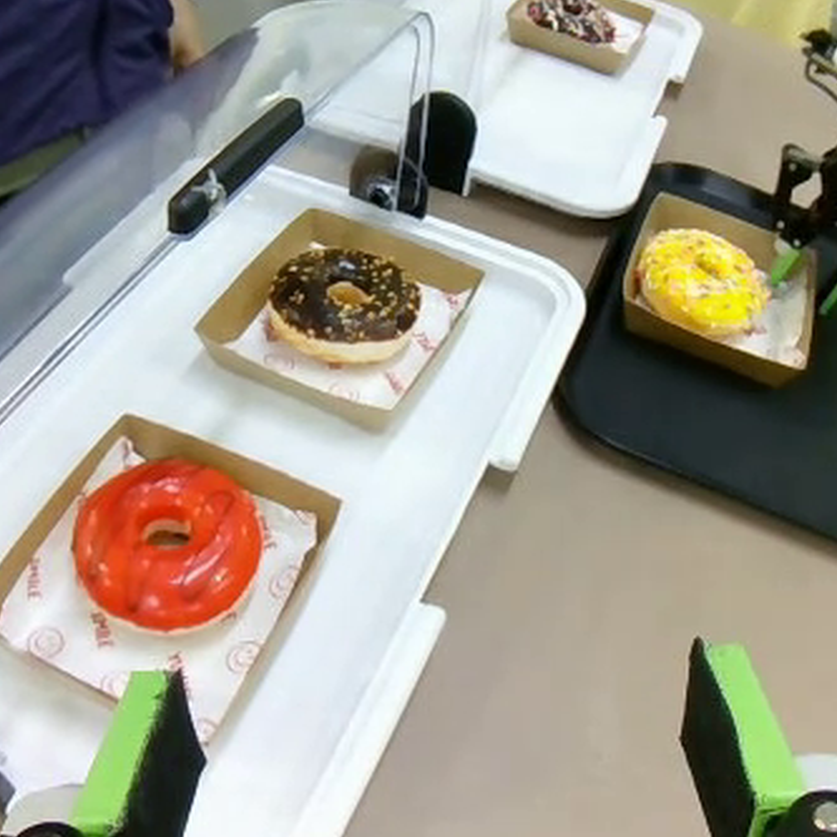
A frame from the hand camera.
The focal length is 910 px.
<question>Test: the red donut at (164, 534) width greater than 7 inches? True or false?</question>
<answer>false</answer>
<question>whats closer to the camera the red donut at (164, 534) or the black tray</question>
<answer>red donut</answer>
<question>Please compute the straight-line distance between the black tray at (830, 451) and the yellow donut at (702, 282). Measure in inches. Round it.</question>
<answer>6</answer>
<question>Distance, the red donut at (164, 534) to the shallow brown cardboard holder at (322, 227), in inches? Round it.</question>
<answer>10</answer>
